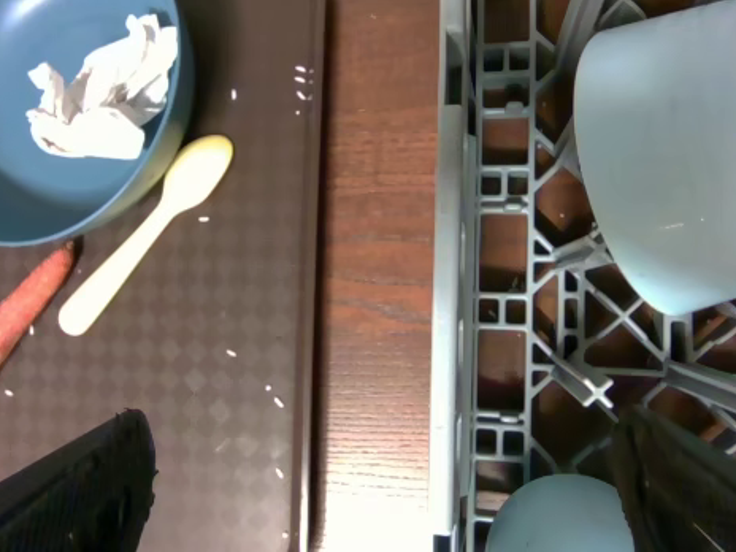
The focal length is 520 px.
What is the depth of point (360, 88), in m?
0.31
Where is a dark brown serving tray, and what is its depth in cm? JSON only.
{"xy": [192, 354], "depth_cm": 31.5}
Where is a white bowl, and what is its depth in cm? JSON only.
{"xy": [703, 156], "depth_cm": 15.5}
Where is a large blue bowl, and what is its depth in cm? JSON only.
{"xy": [16, 195], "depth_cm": 33.3}
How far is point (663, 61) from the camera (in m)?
0.17
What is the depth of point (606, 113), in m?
0.17
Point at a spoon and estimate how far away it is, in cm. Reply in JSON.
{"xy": [199, 165], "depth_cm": 31.2}
